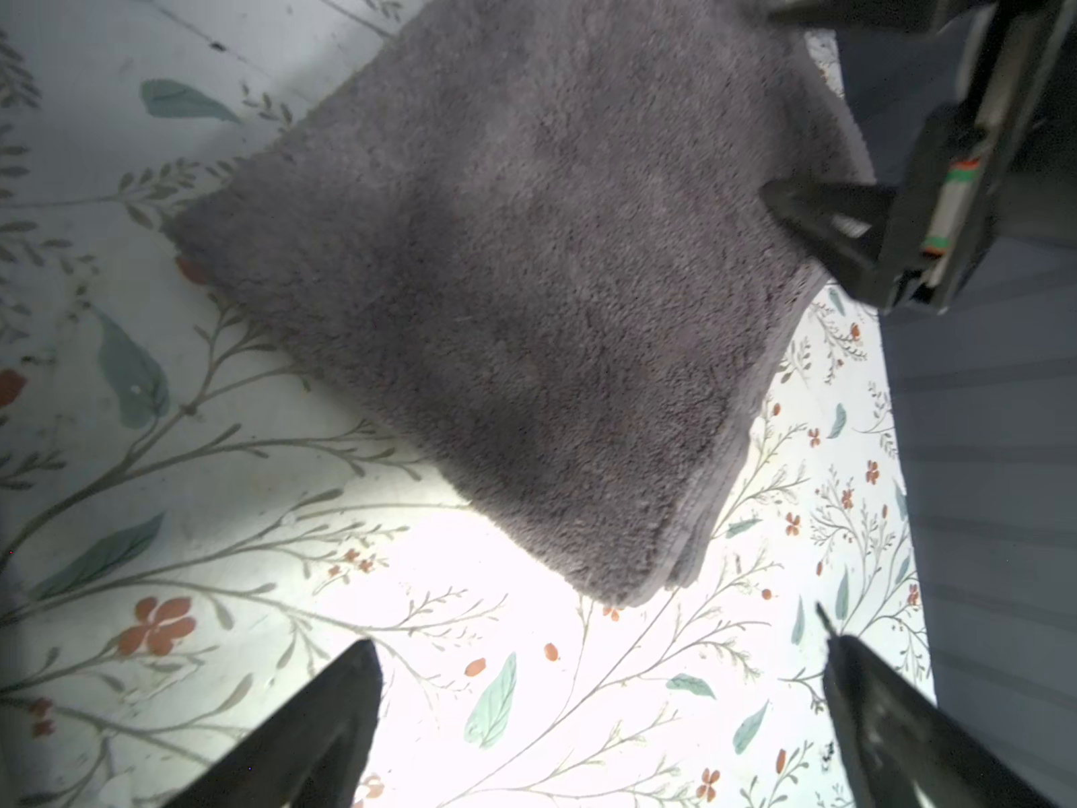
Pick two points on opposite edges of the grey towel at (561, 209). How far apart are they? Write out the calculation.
True size: about 18.4 cm
Edge pixels: (379, 56), (768, 382)
Apparent size = sqrt((768 - 379)^2 + (382 - 56)^2) = 508 px
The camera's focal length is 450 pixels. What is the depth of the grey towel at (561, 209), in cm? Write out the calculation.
Depth = focal length * true size / apparent size = 450 * 18.4 / 508 = 16.3 cm
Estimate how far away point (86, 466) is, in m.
0.122
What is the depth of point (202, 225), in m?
0.135
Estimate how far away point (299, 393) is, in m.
0.148
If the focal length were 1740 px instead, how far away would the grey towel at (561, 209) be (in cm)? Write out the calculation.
Depth = focal length * true size / apparent size = 1740 * 18.4 / 508 = 63.0 cm
